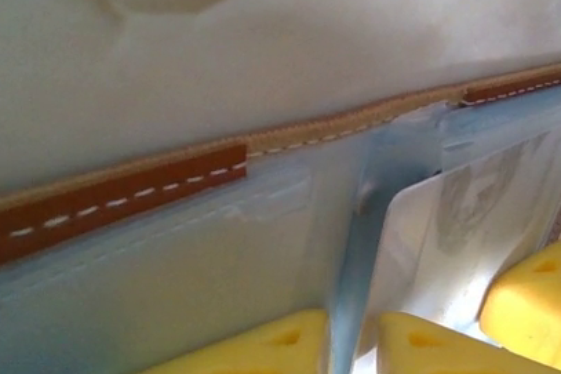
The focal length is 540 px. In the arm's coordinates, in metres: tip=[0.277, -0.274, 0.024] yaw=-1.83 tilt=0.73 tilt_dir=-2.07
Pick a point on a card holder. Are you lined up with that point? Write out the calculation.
Card holder: pixel (46, 313)
Spot straight below the gripper: (355, 336)
Gap right in the image ~ -0.039 m
Gap up in the image ~ 0.030 m
Image right, in the arm's axes = (cos(yaw), sin(yaw)) = (cos(-1.83), sin(-1.83)) = (-0.256, -0.967)
Image up, in the arm's axes = (-sin(yaw), cos(yaw)) = (0.967, -0.256)
Move = gap right * image right + gap up * image up = -0.039 * (-0.256, -0.967) + 0.030 * (0.967, -0.256) = (0.039, 0.030) m
New position = tip + move = (0.277, -0.274) + (0.039, 0.030) = (0.316, -0.244) m
Length of the move = sqrt(0.039**2 + 0.030**2) = 0.049 m
Lined up (within 0.02 m)? 0.049 >= 0.02, so no
